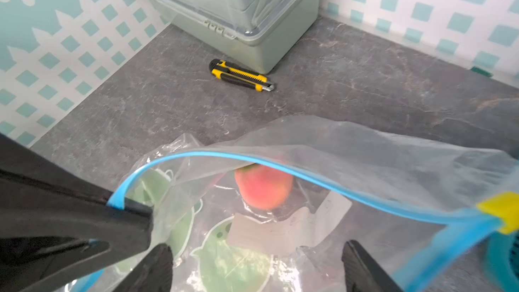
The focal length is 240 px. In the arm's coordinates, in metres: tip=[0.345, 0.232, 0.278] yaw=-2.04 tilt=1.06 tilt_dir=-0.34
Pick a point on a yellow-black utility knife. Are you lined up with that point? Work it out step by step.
Yellow-black utility knife: at (226, 71)
Where the gripper would land if lowered straight down: (301, 288)
Offset right in the picture: about -0.118 m
Offset up in the picture: about 0.364 m
Picture right, in the arm's axes = (cos(yaw), sin(yaw)) = (cos(-2.04), sin(-2.04)) = (-0.452, -0.892)
Picture up, in the arm's axes = (-sin(yaw), cos(yaw)) = (0.892, -0.452)
Move = offset right * picture right + offset up * picture up = -0.118 * (-0.452, -0.892) + 0.364 * (0.892, -0.452) = (0.378, -0.059) m
New position = tip + move = (0.345, 0.232) + (0.378, -0.059) = (0.723, 0.173) m
Length of the move = sqrt(0.378^2 + (-0.059)^2) = 0.383 m
Lined up (within 0.02 m)? 0.383 >= 0.02, so no
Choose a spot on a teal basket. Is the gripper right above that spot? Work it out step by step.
Teal basket: at (509, 275)
Where the gripper would land if lowered straight down: (301, 288)
Offset right in the picture: about 0.176 m
Offset up in the picture: about 0.005 m
Picture right, in the arm's axes = (cos(yaw), sin(yaw)) = (cos(-2.04), sin(-2.04)) = (-0.452, -0.892)
Picture up, in the arm's axes = (-sin(yaw), cos(yaw)) = (0.892, -0.452)
Move = offset right * picture right + offset up * picture up = 0.176 * (-0.452, -0.892) + 0.005 * (0.892, -0.452) = (-0.075, -0.159) m
New position = tip + move = (0.345, 0.232) + (-0.075, -0.159) = (0.270, 0.073) m
Length of the move = sqrt((-0.075)^2 + (-0.159)^2) = 0.176 m
Lined up (within 0.02 m)? 0.176 >= 0.02, so no
